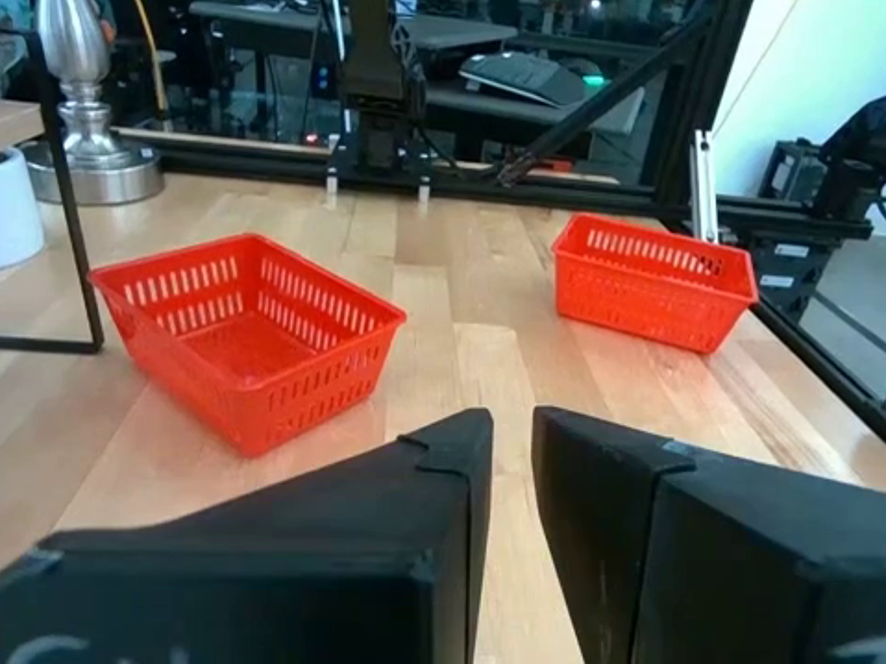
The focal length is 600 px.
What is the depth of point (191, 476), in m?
0.294
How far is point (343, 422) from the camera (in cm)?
34.6
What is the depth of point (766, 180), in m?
3.510
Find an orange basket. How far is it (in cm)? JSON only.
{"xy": [258, 337], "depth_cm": 40.7}
